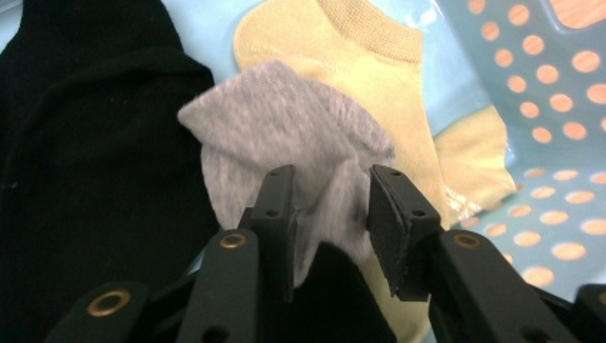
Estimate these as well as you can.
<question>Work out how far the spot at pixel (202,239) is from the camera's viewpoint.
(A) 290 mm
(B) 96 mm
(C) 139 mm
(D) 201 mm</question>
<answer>(C) 139 mm</answer>
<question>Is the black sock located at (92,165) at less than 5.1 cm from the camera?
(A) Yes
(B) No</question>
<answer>(B) No</answer>
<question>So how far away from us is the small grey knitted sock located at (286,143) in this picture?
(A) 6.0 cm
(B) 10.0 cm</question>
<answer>(B) 10.0 cm</answer>
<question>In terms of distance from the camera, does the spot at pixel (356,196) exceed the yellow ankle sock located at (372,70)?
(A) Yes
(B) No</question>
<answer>(B) No</answer>
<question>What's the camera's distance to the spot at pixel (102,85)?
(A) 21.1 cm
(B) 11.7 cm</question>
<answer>(B) 11.7 cm</answer>
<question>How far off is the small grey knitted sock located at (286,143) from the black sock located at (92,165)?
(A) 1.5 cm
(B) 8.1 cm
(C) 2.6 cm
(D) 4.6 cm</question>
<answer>(B) 8.1 cm</answer>
